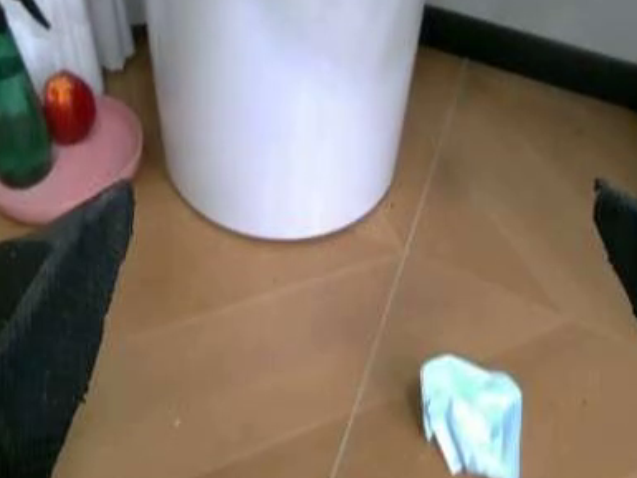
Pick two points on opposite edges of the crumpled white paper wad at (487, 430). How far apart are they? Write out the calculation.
Physical size ≈ 9.6 cm
Opposite edges: (424, 430), (522, 430)
Size in pixels = 522 − 424 = 98 px
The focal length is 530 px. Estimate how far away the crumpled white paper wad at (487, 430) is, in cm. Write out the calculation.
Depth = focal length × physical size ÷ size in pixels = 530 × 9.6 ÷ 98 = 51.9 cm
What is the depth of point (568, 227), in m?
0.721
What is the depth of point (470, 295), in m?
0.639
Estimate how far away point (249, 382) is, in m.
0.549
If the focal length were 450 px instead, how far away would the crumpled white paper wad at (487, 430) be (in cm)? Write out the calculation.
Depth = focal length × physical size ÷ size in pixels = 450 × 9.6 ÷ 98 = 44.1 cm
